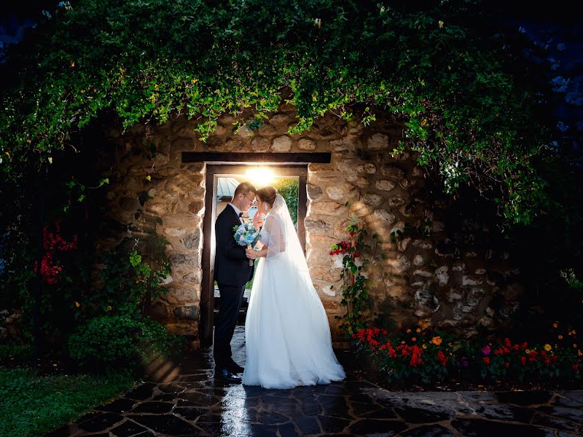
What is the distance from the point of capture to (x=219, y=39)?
3.91m

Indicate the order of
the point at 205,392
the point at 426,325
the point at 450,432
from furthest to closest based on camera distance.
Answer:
1. the point at 426,325
2. the point at 205,392
3. the point at 450,432

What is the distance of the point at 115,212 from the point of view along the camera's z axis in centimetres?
552

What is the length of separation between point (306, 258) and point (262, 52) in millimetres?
2609

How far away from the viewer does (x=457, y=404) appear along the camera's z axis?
12.1ft

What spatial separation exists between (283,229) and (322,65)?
1736 mm

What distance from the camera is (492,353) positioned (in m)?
4.54

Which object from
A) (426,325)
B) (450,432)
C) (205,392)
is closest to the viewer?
(450,432)

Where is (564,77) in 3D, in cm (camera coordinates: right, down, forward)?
(332, -172, 505)

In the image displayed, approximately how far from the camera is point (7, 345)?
15.5ft

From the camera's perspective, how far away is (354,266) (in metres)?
5.12

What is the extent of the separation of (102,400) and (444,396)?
3127 mm

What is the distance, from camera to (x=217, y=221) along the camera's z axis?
4638 mm

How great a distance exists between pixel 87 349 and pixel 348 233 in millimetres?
3303

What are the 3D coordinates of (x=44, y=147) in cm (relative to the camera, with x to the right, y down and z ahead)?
(-254, -73, 417)

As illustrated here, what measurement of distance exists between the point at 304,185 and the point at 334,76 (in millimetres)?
1858

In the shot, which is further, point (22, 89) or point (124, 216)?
point (124, 216)

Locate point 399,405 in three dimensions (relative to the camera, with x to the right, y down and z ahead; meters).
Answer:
(0.96, 1.66, 3.65)

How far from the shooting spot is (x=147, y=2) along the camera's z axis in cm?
390

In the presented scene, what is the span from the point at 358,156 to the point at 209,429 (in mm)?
3654

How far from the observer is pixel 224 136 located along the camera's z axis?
550cm

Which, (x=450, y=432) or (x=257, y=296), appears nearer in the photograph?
(x=450, y=432)

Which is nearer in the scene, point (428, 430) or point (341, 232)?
point (428, 430)
